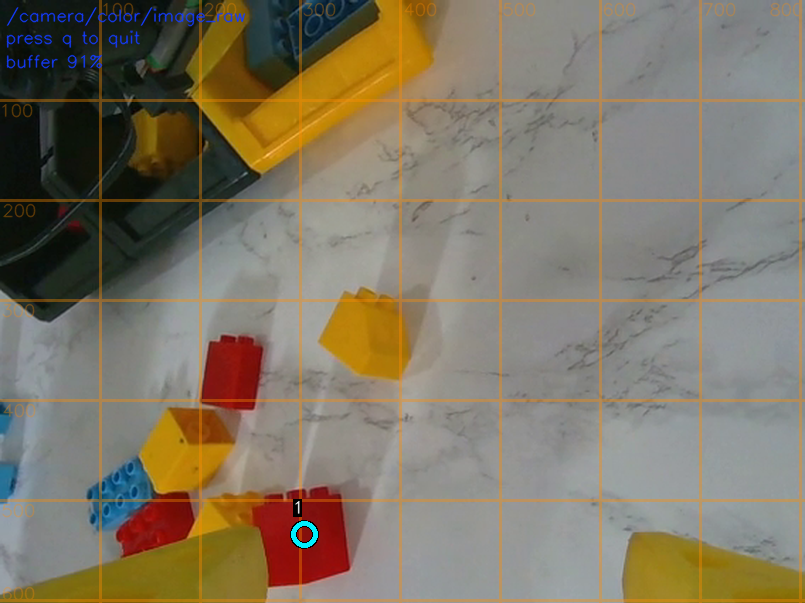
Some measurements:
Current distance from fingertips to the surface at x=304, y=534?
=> I estimate 18.6 centimeters.
